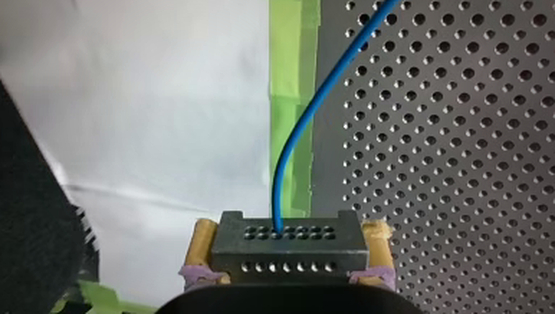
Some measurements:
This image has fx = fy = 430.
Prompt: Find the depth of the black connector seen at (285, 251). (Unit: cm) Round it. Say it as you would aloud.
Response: Eleven centimetres.

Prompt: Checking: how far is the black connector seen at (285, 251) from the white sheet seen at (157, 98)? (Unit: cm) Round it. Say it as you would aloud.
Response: Thirty-five centimetres.

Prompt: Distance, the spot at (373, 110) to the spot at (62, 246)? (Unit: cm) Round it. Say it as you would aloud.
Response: Forty-five centimetres.

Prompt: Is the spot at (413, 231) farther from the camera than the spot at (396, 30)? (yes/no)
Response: Yes.

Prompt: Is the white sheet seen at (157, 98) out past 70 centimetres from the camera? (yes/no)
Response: No.

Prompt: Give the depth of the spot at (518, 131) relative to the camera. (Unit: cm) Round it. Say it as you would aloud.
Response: Thirty-four centimetres.

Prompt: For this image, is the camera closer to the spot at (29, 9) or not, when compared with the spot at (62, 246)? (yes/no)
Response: Yes.

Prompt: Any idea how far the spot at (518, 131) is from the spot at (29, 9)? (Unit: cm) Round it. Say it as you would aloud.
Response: Forty-five centimetres.

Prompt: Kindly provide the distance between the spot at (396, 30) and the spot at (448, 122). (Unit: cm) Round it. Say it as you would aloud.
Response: Nine centimetres.

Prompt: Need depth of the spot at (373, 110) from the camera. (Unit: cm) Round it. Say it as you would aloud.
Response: Thirty-seven centimetres.

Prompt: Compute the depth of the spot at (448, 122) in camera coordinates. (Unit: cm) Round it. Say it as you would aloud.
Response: Thirty-five centimetres.

